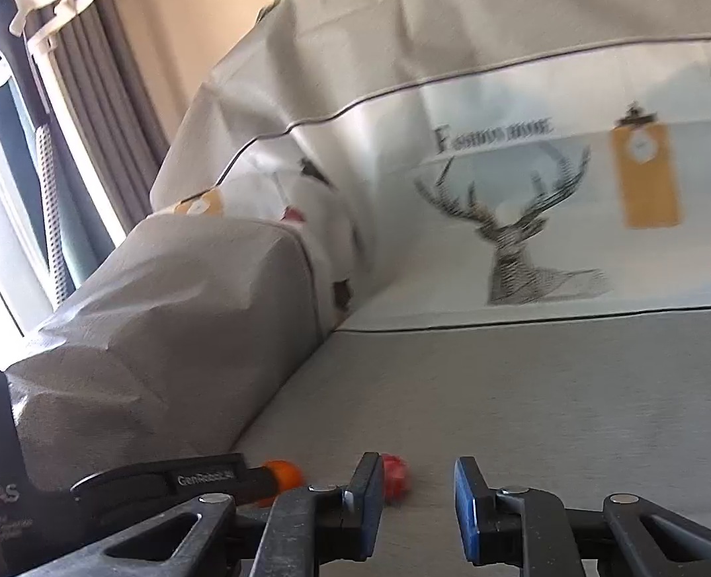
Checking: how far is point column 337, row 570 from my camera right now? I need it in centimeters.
26.7 cm
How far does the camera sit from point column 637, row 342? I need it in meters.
0.352 m
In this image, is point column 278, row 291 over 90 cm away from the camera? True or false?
false
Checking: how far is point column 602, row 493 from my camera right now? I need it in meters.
0.247 m
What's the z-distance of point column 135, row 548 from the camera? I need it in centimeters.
7.3 cm
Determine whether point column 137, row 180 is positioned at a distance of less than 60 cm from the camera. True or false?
false
